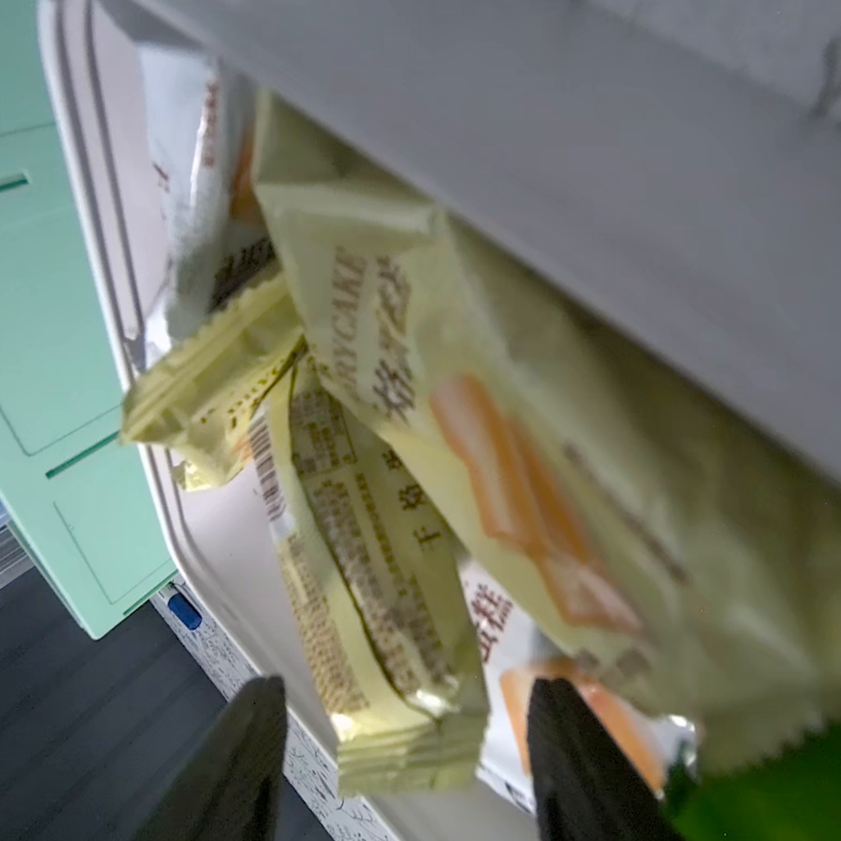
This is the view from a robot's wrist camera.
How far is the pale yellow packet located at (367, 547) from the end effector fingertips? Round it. roughly 0.03 m
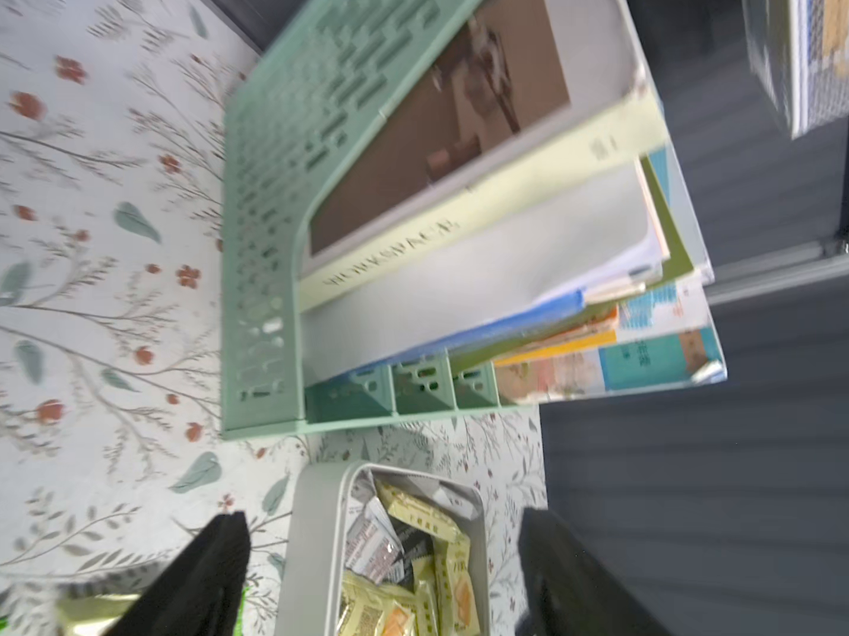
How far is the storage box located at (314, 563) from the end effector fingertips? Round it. roughly 0.21 m
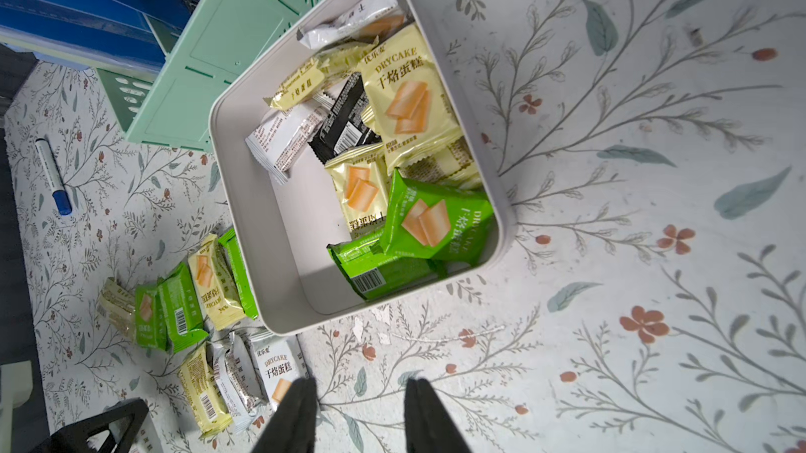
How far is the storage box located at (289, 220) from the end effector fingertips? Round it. roughly 0.23 m
